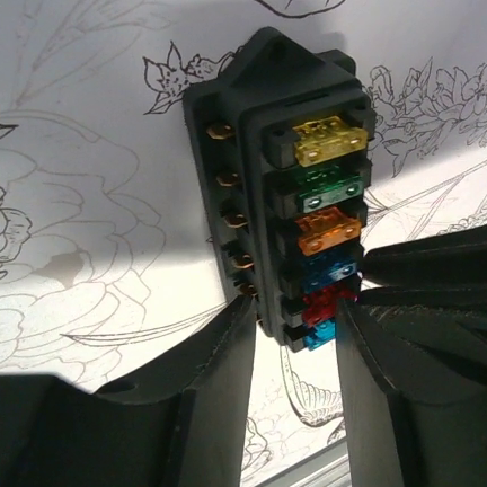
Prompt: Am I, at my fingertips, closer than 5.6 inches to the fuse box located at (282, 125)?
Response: Yes.

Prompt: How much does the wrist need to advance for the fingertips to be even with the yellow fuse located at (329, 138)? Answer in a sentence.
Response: Looking down the gripper's axis, the fingertips are behind the yellow fuse located at (329, 138) by 1 centimetre.

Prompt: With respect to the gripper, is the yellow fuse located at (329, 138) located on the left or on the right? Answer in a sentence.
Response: The lateral correction needed for the yellow fuse located at (329, 138) is to the right.

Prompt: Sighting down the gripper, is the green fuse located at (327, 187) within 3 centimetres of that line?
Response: No.

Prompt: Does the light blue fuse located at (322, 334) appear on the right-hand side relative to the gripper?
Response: Yes.

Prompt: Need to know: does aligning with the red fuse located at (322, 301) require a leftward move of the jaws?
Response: No.

